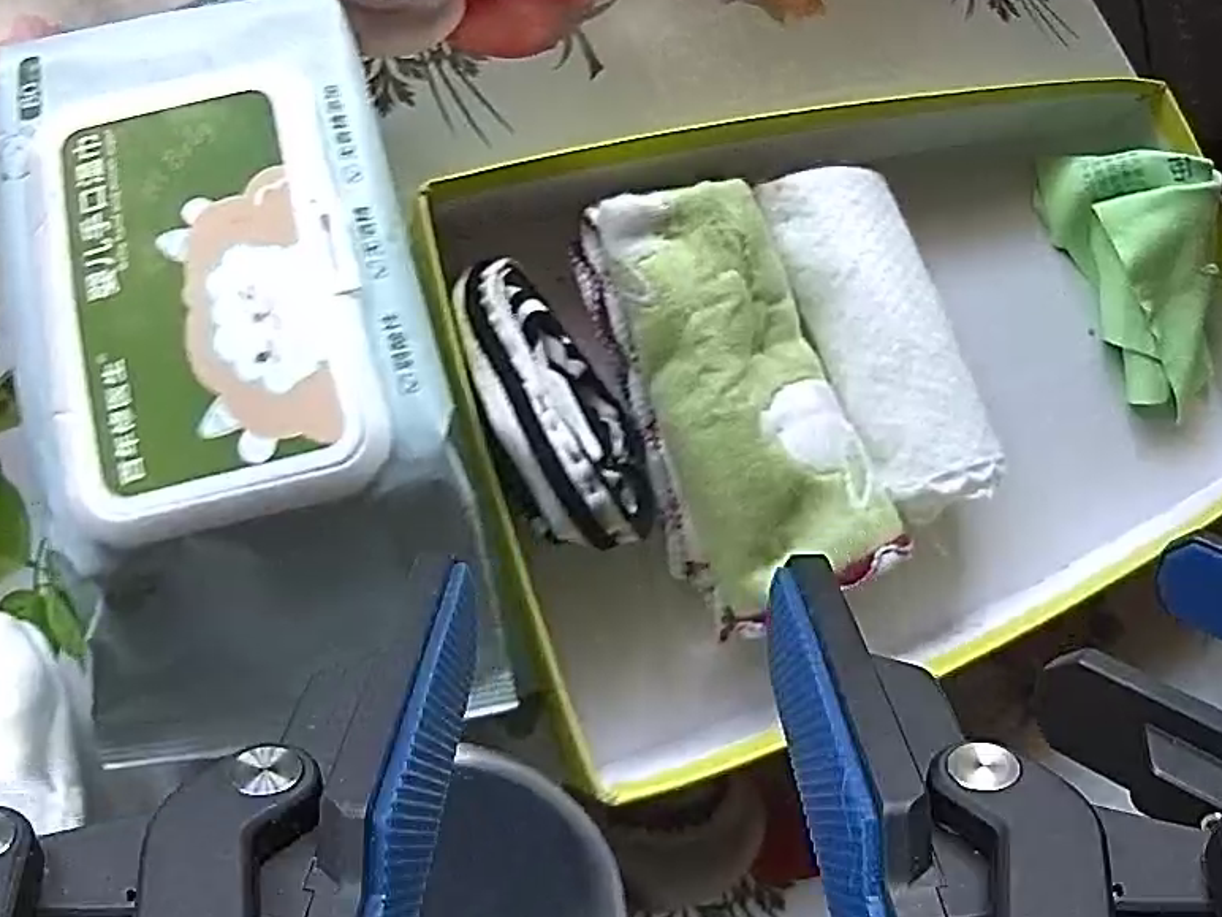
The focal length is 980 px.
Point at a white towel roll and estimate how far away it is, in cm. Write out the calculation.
Location: (880, 325)
Opposite edges: (812, 170), (959, 505)
Span in pixels = √((959 - 812)² + (505 - 170)²) = 366 px
Physical span ≈ 10.2 cm
Depth = focal length · physical span / span in pixels = 980 · 10.2 / 366 = 27.3 cm
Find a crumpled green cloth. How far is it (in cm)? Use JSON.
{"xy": [1132, 262], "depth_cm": 29.6}
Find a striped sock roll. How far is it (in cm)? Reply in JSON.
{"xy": [550, 407], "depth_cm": 21.3}
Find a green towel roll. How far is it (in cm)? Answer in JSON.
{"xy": [747, 365], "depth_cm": 23.2}
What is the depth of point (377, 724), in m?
0.087
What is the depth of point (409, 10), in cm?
28.7
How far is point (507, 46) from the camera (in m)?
0.291
